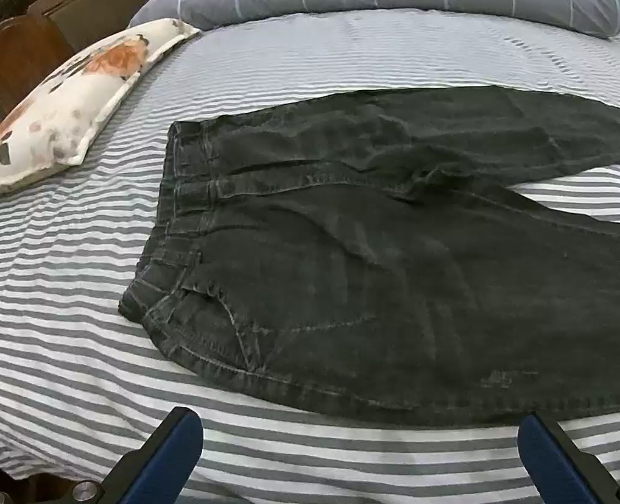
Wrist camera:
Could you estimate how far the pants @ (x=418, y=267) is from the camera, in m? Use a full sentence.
Along the camera's viewing axis, the pants @ (x=418, y=267) is 0.325 meters out.
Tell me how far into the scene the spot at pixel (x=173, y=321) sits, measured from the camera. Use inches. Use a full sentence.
The spot at pixel (x=173, y=321) is at a depth of 12.6 inches.
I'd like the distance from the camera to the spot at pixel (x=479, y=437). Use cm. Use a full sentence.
From the lens, the spot at pixel (x=479, y=437) is about 24.0 centimeters away.
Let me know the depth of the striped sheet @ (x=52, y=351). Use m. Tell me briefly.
The depth of the striped sheet @ (x=52, y=351) is 0.338 meters.
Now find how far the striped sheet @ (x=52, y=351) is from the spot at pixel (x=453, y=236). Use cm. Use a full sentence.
A string stretched from the spot at pixel (x=453, y=236) to the striped sheet @ (x=52, y=351) would measure 44.5 centimeters.
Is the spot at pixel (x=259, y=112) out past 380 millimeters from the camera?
yes
